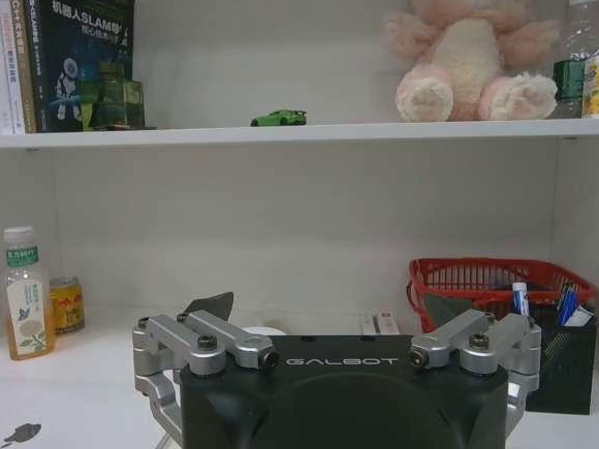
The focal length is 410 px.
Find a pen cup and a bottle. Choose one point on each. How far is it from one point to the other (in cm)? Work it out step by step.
Pen cup: pixel (561, 352), depth ~ 47.0 cm
Bottle: pixel (27, 291), depth ~ 61.8 cm
Difference in the image plane ~ 72.7 cm
Depth difference = 61.8 - 47.0 = 14.8 cm
Distance = sqrt(difference in the image plane**2 + depth difference**2) = sqrt(72.7**2 + 14.8**2) = 74.2 cm
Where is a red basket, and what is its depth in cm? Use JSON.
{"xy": [498, 279], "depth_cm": 72.1}
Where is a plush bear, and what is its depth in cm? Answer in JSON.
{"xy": [471, 41], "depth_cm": 57.1}
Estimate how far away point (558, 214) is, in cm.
69.0
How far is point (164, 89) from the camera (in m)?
0.771
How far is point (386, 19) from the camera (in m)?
0.601
